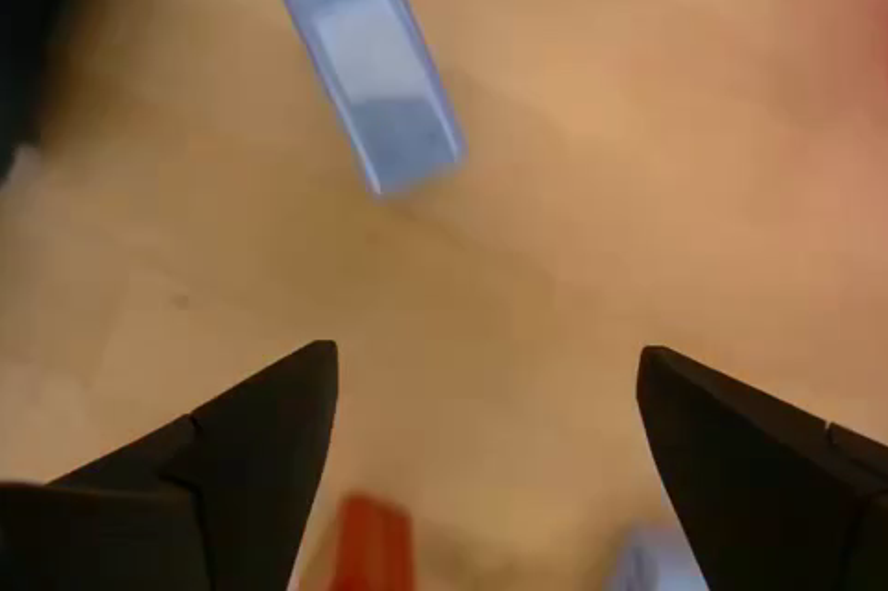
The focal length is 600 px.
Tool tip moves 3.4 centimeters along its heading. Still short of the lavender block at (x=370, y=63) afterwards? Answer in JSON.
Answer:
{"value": true}
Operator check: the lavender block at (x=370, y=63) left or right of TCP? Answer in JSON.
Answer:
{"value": "left"}
